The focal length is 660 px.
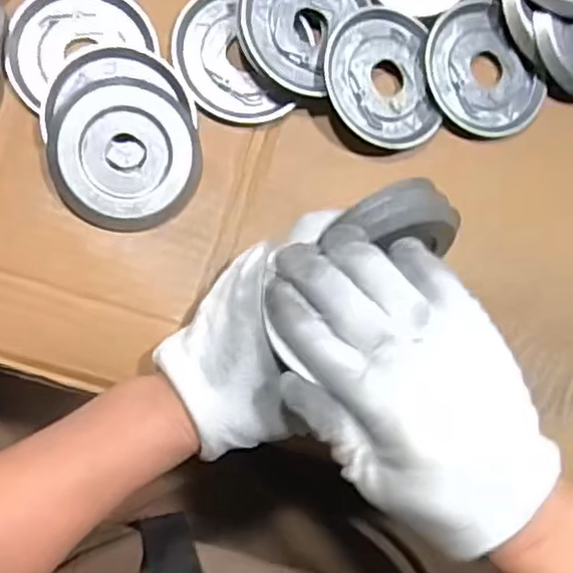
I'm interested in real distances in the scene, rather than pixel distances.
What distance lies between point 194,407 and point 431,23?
279 millimetres

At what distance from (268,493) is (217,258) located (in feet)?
0.662

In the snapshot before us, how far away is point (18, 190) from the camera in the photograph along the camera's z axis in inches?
15.30

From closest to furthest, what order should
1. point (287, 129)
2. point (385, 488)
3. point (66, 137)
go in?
point (385, 488), point (66, 137), point (287, 129)

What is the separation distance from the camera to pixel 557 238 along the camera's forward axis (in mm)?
435

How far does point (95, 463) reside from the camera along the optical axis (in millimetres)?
319

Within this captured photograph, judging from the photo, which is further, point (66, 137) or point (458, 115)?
point (458, 115)

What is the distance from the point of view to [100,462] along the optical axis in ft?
1.048

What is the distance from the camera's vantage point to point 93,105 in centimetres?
38.0

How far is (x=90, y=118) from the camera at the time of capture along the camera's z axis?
14.89 inches

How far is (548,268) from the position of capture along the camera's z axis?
434 mm

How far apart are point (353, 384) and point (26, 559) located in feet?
0.553

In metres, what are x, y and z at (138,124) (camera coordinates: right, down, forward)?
(-0.086, -0.094, 0.386)

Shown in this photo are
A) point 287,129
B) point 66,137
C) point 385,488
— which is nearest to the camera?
point 385,488

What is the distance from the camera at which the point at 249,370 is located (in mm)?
335

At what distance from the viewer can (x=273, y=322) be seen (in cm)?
32.1

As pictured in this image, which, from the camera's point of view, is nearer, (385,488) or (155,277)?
(385,488)

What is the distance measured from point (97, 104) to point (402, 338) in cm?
22.1

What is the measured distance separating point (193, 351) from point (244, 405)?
0.041m

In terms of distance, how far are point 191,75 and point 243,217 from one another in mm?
90

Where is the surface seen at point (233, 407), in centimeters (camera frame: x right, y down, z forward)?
(-2.7, 6.1, 33.5)

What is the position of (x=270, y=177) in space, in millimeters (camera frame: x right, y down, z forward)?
(-10, -68, 414)
